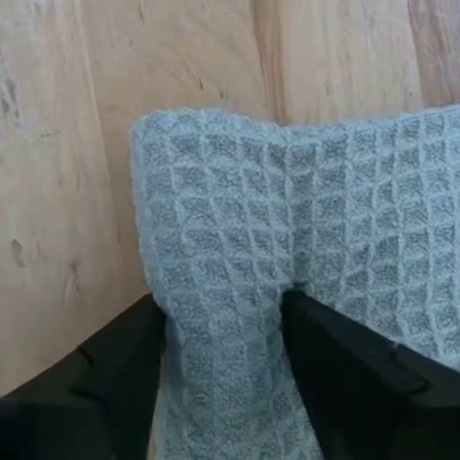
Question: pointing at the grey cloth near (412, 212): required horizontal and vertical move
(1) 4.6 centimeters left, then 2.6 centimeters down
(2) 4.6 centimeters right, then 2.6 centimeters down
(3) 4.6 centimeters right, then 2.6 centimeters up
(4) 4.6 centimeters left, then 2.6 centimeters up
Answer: (3) 4.6 centimeters right, then 2.6 centimeters up

